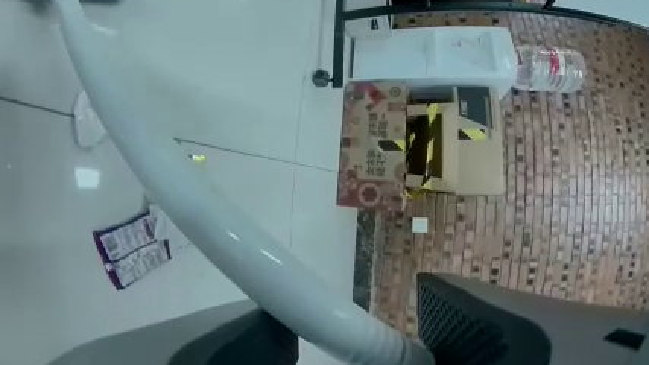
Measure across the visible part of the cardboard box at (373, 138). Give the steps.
Actual size ~ 58.9 cm
Edge pixels: (370, 209), (376, 83)
Size in the image = sqrt((376 - 370)**2 + (209 - 83)**2) = 126 px
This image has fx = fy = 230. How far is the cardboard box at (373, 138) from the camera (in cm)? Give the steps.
Distance from the camera = focal length * actual size / size in the image = 230 * 58.9 / 126 = 107.5 cm
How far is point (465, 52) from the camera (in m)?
1.005
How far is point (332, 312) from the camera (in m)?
0.079
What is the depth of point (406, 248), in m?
1.343
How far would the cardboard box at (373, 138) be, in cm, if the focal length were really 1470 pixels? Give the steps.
Distance from the camera = focal length * actual size / size in the image = 1470 * 58.9 / 126 = 687.2 cm
